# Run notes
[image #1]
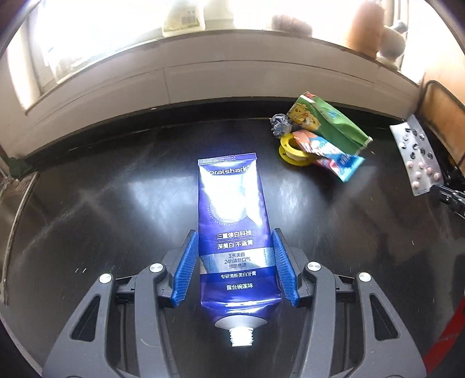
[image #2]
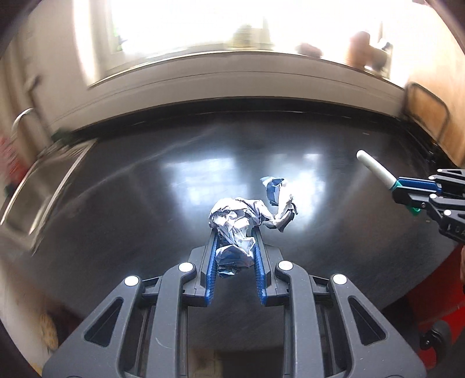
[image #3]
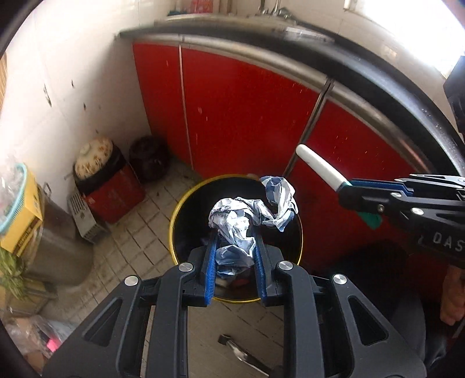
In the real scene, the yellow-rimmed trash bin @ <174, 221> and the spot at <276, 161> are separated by 26.3 centimeters, point to point.
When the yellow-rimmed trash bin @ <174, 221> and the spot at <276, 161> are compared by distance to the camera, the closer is the yellow-rimmed trash bin @ <174, 221>.
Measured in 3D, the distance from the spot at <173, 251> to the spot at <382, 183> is 28.8 centimeters.
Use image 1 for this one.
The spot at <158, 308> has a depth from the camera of 5.1 centimeters.
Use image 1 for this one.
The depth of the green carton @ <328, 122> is 22.2 centimeters.
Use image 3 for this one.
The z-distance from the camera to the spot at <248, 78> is 30.5 centimeters.
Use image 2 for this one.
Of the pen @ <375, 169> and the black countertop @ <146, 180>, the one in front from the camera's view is the pen.
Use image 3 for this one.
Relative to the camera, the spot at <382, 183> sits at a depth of 9.8 centimeters.
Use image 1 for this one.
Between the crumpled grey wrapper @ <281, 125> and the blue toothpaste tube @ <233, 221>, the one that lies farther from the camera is the crumpled grey wrapper.
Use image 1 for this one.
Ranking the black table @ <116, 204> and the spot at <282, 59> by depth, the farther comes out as the spot at <282, 59>.
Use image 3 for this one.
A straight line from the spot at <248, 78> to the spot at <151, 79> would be 48.2 centimeters long.
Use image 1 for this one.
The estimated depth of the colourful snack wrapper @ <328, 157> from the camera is 21.0 centimeters.
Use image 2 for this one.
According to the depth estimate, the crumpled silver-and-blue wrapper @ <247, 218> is 11.7 centimeters from the camera.
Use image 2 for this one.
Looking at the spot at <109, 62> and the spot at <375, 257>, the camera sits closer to the spot at <375, 257>.
